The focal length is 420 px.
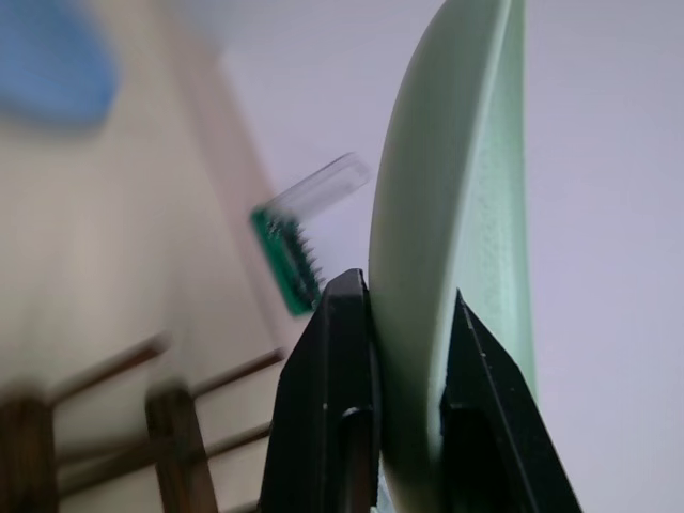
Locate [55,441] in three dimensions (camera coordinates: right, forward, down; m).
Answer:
(-0.143, 0.212, 0.095)

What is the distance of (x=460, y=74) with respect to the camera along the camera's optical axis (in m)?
0.07

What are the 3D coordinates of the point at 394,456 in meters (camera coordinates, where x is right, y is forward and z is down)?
(0.009, 0.066, 0.031)

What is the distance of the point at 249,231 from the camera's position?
59.2 centimetres

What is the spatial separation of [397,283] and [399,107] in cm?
3.2

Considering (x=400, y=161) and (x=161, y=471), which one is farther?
(x=161, y=471)

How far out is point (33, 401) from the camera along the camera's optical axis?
21.1 cm

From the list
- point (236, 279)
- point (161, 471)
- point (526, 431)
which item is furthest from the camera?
point (236, 279)

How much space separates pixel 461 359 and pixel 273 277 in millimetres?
520

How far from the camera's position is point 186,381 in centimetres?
31.7

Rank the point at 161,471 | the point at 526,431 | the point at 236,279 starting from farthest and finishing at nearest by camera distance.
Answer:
the point at 236,279 > the point at 161,471 > the point at 526,431

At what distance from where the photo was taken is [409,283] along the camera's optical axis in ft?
0.21

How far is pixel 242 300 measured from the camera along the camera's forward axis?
1.553 ft

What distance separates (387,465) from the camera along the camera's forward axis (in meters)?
0.07

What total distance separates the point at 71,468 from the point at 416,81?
0.25 meters

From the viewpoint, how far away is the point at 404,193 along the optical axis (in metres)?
0.07

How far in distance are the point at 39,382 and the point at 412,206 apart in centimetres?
24.6

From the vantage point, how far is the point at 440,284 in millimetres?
60

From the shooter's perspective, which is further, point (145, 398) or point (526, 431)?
point (145, 398)

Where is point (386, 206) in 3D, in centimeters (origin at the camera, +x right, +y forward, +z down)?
(0.8, 7.0, -0.8)

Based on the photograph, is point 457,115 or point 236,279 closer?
point 457,115
